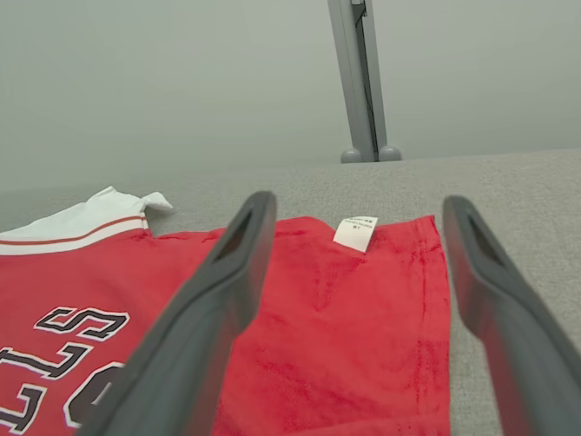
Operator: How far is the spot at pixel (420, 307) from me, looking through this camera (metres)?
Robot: 0.255 m
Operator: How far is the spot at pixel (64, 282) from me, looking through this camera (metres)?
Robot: 0.359 m
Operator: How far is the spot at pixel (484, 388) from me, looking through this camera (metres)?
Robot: 0.209 m
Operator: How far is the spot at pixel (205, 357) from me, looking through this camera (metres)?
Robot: 0.072 m
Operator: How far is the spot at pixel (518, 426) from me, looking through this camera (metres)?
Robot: 0.061 m
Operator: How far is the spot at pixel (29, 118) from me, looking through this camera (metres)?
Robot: 0.906 m
